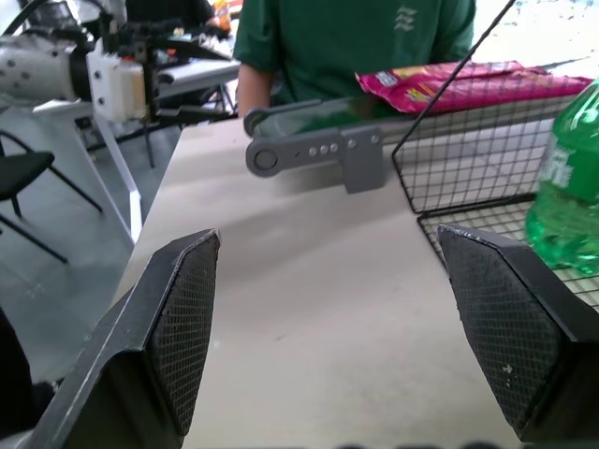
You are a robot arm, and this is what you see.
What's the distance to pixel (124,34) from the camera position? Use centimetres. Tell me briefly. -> Depth: 31.5 cm.
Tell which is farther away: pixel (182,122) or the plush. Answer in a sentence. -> I don't see the plush anywhere in the frame.
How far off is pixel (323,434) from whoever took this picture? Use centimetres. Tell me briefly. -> Close to 19.8 cm.
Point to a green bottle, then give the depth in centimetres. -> (565,186), 23.3 cm
